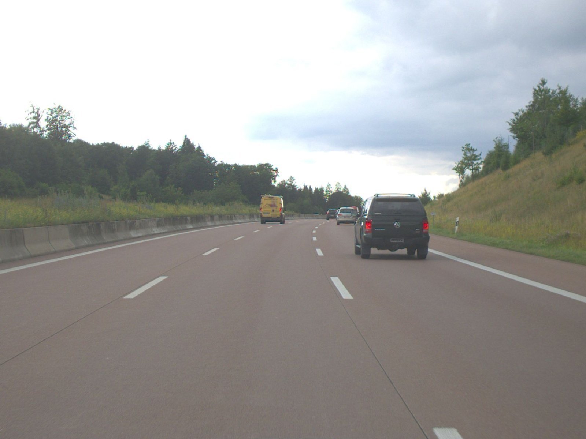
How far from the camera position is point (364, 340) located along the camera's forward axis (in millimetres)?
14034

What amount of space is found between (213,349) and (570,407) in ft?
14.9

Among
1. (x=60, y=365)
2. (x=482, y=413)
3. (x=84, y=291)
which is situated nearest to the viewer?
(x=482, y=413)

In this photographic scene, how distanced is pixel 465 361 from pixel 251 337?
286 centimetres

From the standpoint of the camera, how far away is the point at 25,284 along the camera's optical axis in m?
22.6

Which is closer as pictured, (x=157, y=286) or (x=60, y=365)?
(x=60, y=365)

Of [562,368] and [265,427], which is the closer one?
[265,427]

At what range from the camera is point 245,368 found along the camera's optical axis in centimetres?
1147

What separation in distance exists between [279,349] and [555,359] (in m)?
2.80

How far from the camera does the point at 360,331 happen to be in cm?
1483

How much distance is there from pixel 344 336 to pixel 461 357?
2.11 meters

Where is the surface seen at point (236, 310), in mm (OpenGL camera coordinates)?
(-794, -1274, -17686)

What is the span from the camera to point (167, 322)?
51.1 ft

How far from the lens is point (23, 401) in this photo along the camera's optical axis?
31.0 feet

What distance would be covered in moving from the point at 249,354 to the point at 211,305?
5.97 meters

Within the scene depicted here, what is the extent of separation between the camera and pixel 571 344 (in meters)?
13.9

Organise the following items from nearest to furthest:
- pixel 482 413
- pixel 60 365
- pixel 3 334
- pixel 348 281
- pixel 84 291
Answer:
pixel 482 413 → pixel 60 365 → pixel 3 334 → pixel 84 291 → pixel 348 281

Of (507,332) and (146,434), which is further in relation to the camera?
(507,332)

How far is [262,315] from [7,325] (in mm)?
3553

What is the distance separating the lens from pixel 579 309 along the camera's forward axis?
18295 mm

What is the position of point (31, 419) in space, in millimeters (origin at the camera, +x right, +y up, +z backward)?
(-1803, -1373, -8624)

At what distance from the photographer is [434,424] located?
8.73 meters

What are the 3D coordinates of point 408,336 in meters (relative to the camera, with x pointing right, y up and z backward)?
(1.31, -1.33, -14.31)
